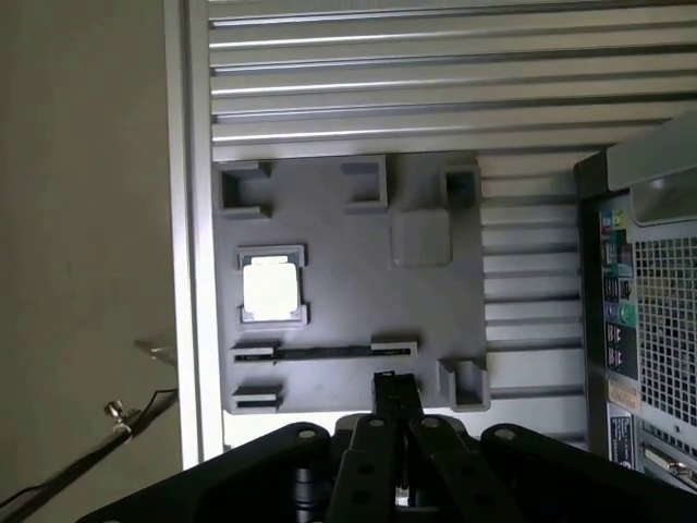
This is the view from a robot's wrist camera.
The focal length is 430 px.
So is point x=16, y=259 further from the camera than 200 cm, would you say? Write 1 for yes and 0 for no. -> 0
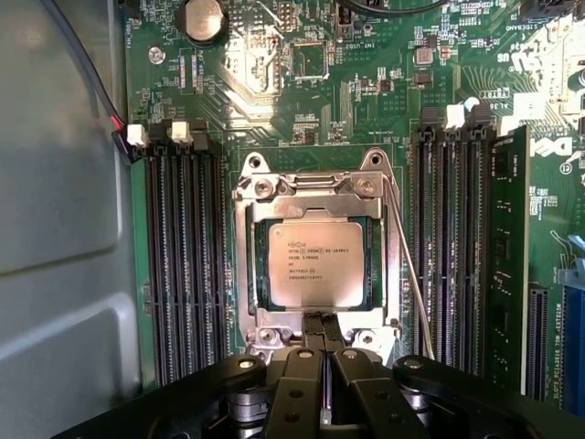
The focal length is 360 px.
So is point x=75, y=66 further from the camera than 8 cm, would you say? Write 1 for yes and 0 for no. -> 1
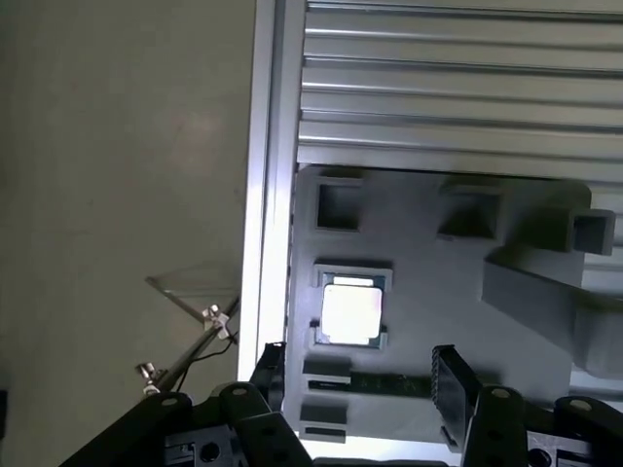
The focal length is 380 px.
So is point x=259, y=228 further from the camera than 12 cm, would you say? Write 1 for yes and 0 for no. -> 1
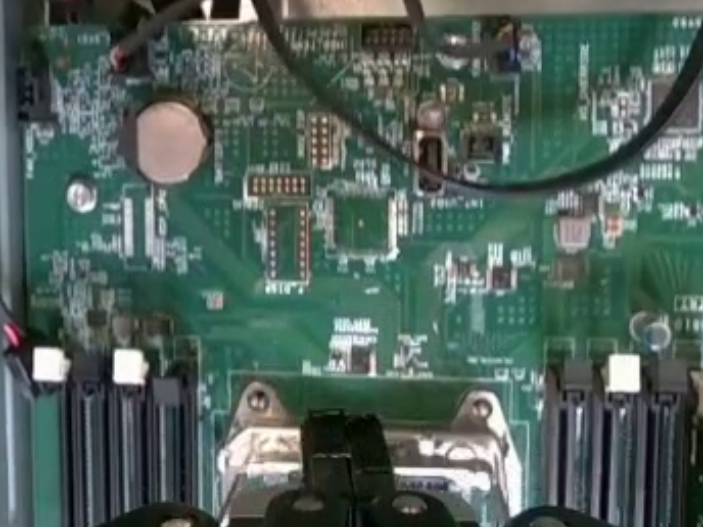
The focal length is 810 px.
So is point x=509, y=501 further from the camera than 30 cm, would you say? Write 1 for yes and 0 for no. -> 0
